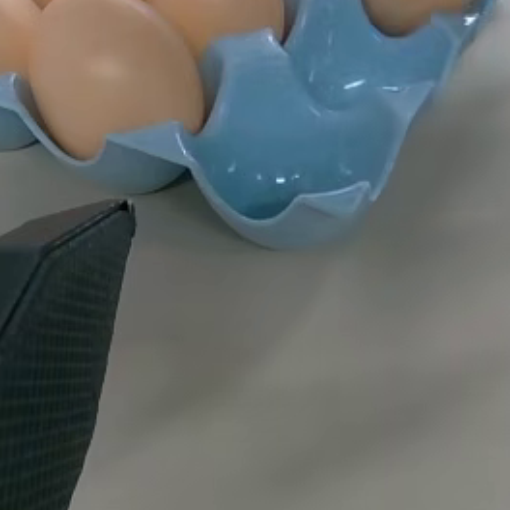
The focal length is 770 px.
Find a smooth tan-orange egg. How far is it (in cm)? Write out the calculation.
Location: (113, 72)
Opposite edges: (33, 86), (186, 47)
Size in pixels = √((186 − 33)² + (86 − 47)²) = 158 px
True size ≈ 3.6 cm
Distance = focal length × true size / size in pixels = 770 × 3.6 / 158 = 17.5 cm
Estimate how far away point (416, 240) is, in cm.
19.1
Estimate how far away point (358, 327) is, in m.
0.165
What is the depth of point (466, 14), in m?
0.225
